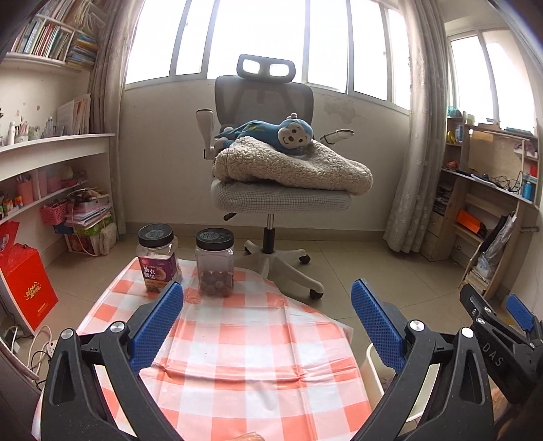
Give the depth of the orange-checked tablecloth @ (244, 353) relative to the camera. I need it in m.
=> 0.361 meters.
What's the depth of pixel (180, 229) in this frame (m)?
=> 1.385 meters.
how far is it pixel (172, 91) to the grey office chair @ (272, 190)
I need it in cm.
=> 108.1 centimeters.
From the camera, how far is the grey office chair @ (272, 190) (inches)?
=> 23.5 inches.
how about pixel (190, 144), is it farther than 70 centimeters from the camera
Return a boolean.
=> True
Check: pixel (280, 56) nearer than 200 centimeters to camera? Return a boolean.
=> True
